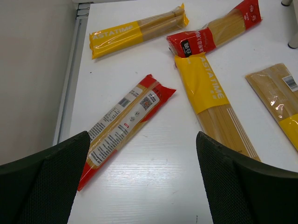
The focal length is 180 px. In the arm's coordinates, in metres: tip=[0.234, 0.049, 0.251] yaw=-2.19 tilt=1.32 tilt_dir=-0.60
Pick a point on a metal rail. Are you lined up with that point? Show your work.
Metal rail: at (69, 70)
Going straight down, the gripper lands at: (154, 172)
Error right in the image ≈ -0.233 m
Error up in the image ≈ 0.270 m
Image right, in the arm's axes = (cos(yaw), sin(yaw)) = (cos(-2.19), sin(-2.19)) = (-0.580, -0.814)
Image up, in the arm's axes = (-sin(yaw), cos(yaw)) = (0.814, -0.580)
Move = error right × image right + error up × image up = -0.233 × (-0.580, -0.814) + 0.270 × (0.814, -0.580) = (0.355, 0.033) m
New position = tip + move = (0.234, 0.049) + (0.355, 0.033) = (0.589, 0.082) m
Distance to move = √(0.355² + 0.033²) = 0.357 m
Lined up (within 0.02 m)? 0.357 ≥ 0.02, so no
